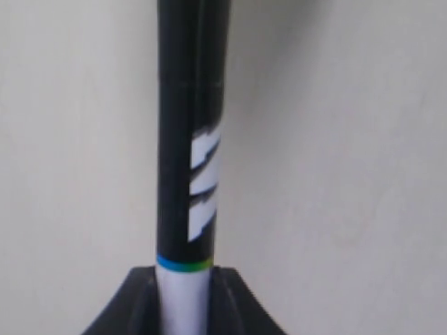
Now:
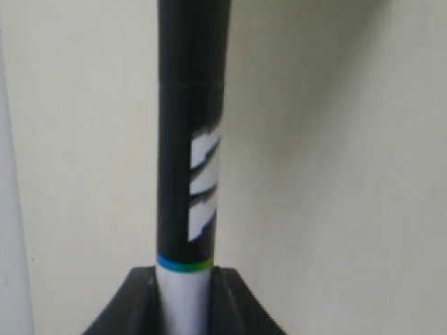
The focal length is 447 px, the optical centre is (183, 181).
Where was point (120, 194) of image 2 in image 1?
[71, 175]
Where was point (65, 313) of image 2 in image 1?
[14, 318]
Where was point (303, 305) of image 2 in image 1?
[282, 253]
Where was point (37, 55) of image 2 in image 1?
out of view
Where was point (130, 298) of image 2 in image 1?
on the gripper
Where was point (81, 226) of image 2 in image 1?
[26, 218]
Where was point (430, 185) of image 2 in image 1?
[402, 108]
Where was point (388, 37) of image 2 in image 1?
out of view
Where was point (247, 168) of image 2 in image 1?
hidden
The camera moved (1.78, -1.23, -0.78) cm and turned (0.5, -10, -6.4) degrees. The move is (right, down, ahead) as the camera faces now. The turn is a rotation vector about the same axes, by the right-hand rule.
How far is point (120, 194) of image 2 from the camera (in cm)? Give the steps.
Same point in image 1: (71, 175)
Lens distortion: small
With the camera's turn undone = (71, 175) rotated by (-0.5, 10, 6.4) degrees = (152, 171)
Shift in x = 152 − 120 = 32 px
Pixels from centre = 152 − 183 = -31 px
Depth = (focal length × move right − pixels from centre × move ahead) / shift = (447 × 1.78 − (-31) × (-0.78)) / 32 = (795.66 − 24.18) / 32 = 771.48 / 32 = 24.1 cm
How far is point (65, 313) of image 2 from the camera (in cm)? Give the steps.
Same point in image 1: (14, 318)
Lens distortion: small
With the camera's turn undone = (14, 318) rotated by (-0.5, 10, 6.4) degrees = (85, 301)
Shift in x = 85 − 65 = 20 px
Pixels from centre = 85 − 183 = -98 px
Depth = (focal length × move right − pixels from centre × move ahead) / shift = (447 × 1.78 − (-98) × (-0.78)) / 20 = (795.66 − 76.44) / 20 = 719.22 / 20 = 36.0 cm
